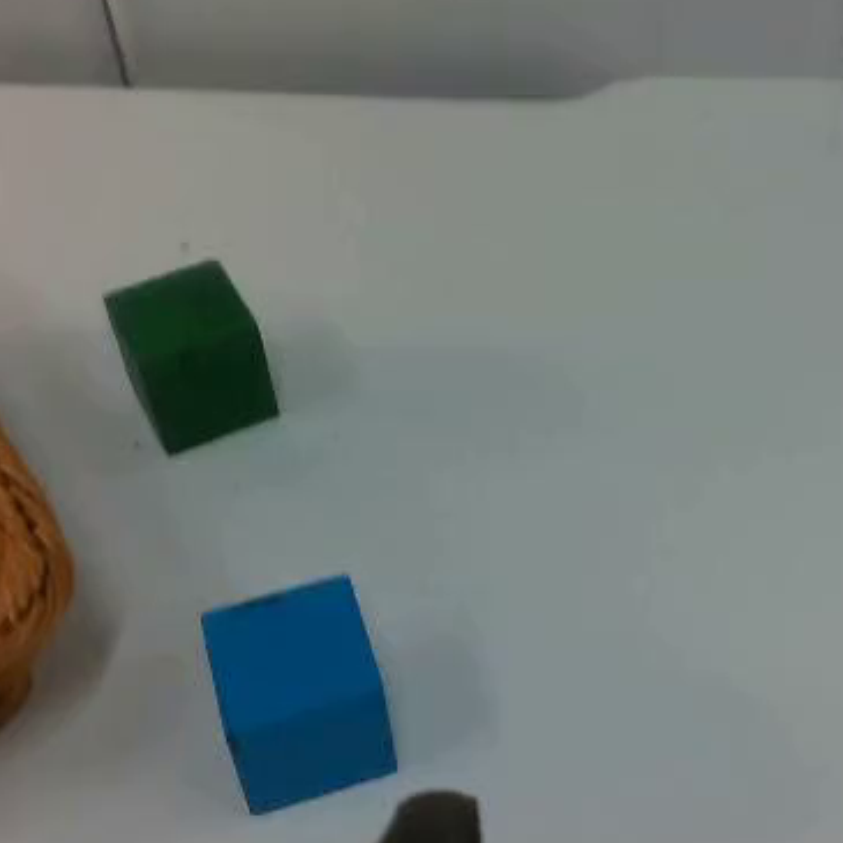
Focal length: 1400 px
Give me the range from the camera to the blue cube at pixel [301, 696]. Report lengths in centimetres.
43.0 cm

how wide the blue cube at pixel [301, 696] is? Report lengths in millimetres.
49 mm

